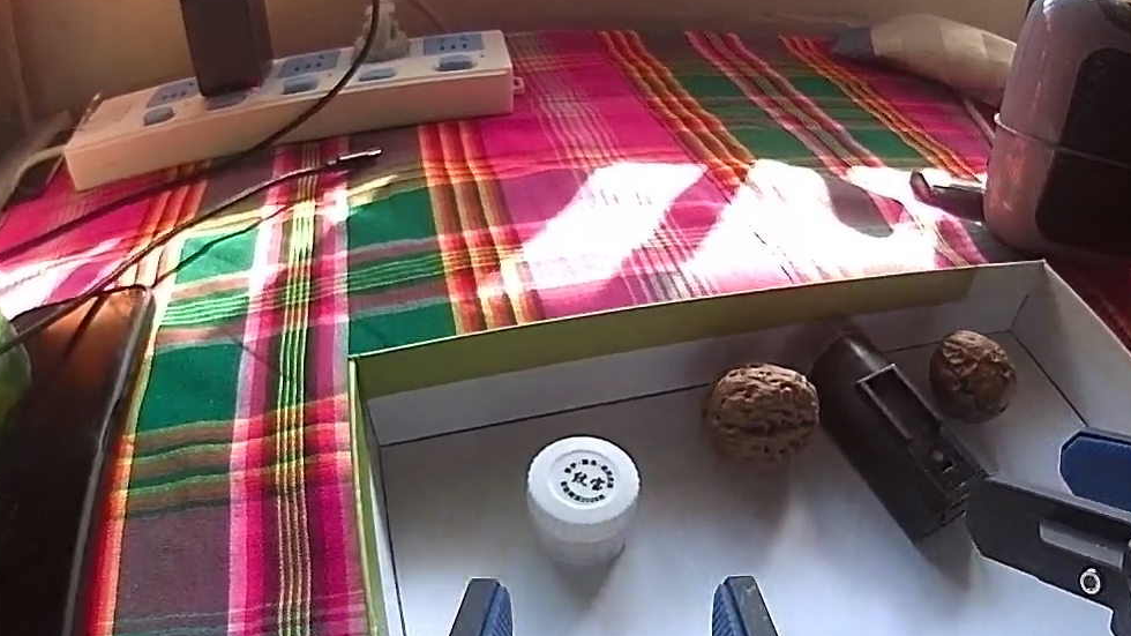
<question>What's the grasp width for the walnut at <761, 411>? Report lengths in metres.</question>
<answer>Maybe 0.031 m.</answer>
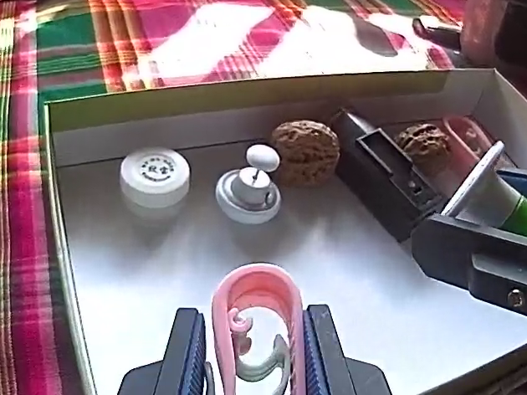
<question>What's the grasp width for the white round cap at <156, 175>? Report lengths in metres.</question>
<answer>Maybe 0.026 m.</answer>
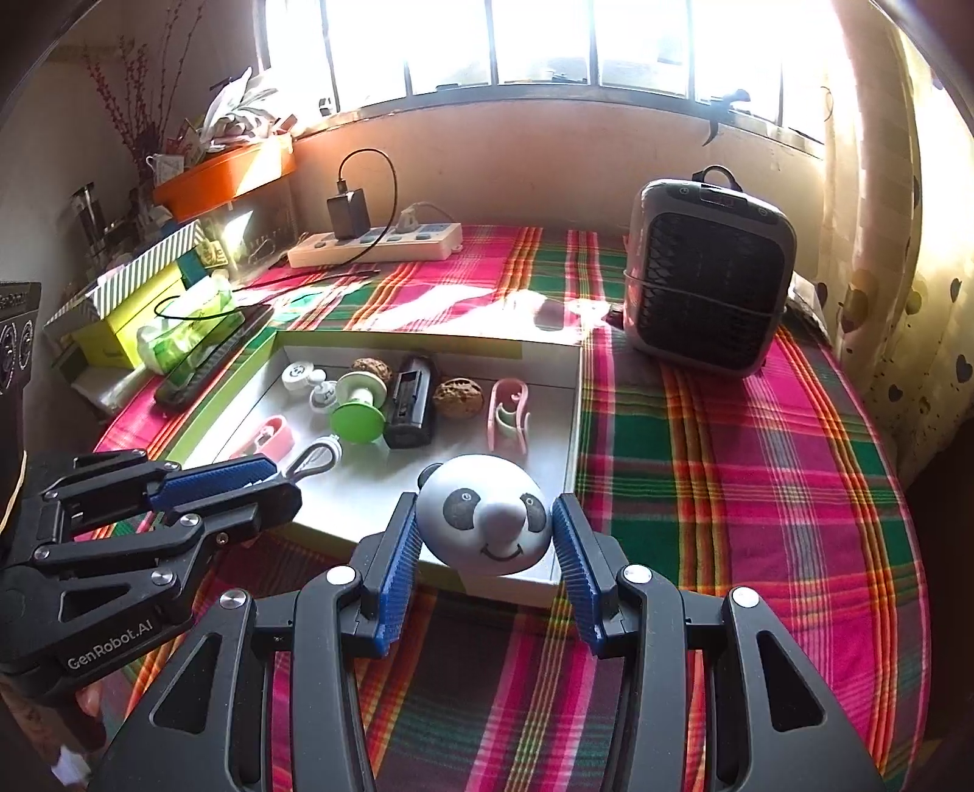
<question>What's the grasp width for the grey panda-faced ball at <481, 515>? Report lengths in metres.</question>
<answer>Maybe 0.041 m.</answer>
